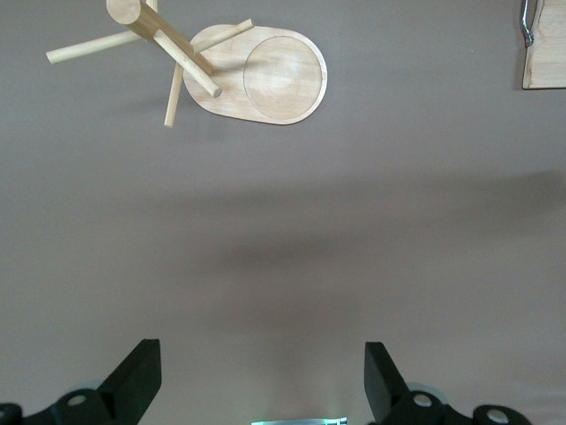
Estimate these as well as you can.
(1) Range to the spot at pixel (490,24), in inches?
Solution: Roughly 20 inches
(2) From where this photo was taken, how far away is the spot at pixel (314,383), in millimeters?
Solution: Roughly 671 millimeters
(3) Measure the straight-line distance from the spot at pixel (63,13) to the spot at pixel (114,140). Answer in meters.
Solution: Roughly 0.19 meters
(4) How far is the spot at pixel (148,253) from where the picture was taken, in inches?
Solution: Roughly 24 inches
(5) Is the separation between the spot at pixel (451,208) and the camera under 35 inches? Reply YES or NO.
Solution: YES
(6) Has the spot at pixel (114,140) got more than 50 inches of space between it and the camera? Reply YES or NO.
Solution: NO
